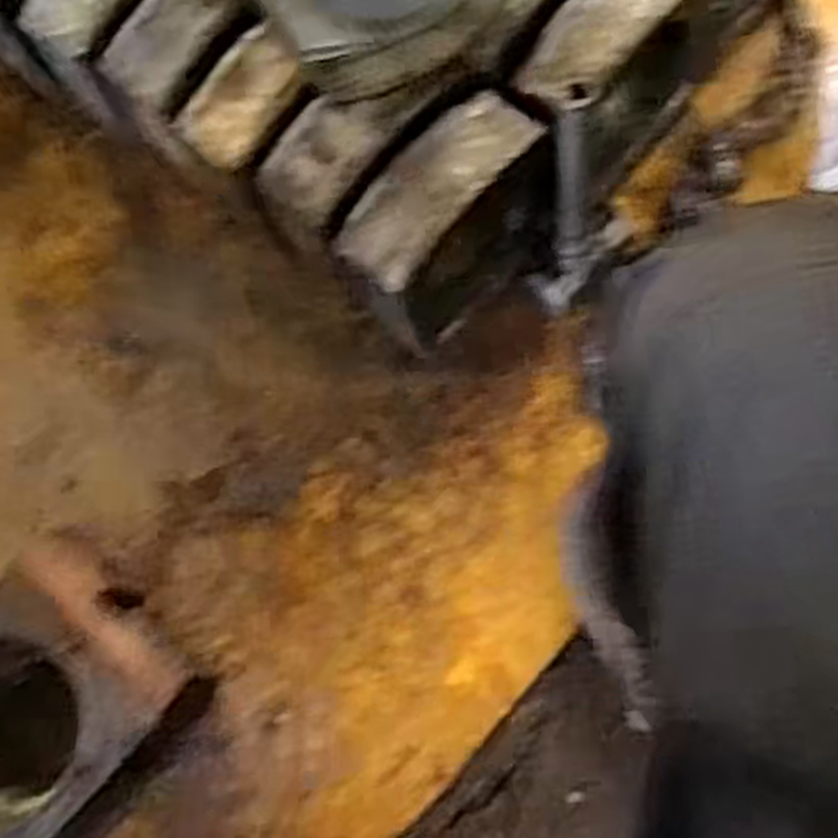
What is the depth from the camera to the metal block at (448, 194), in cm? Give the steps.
Edges: (363, 298), (547, 126)
Physical size parallel to the image plane: about 19.1 cm
Size in the image = sqrt((547 - 363)^2 + (298 - 126)^2) = 252 px
Focal length: about 1020 px
Depth = focal length * physical size / size in the image = 1020 * 19.1 / 252 = 77.3 cm
